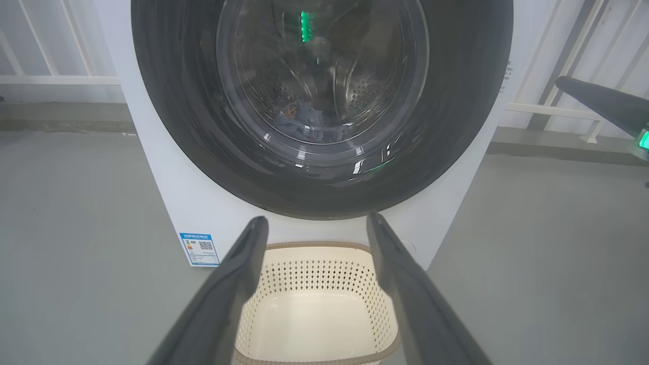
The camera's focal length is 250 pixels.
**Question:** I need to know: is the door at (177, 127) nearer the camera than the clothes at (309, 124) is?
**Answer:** Yes.

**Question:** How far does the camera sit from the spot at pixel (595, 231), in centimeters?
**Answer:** 77.1cm.

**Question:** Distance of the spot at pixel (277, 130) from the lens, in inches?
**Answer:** 16.3in.

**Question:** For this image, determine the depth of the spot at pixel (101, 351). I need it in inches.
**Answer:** 16.5in.

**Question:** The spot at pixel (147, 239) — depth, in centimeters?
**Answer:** 64.1cm.

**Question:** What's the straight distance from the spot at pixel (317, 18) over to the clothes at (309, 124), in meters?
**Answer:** 0.157m.

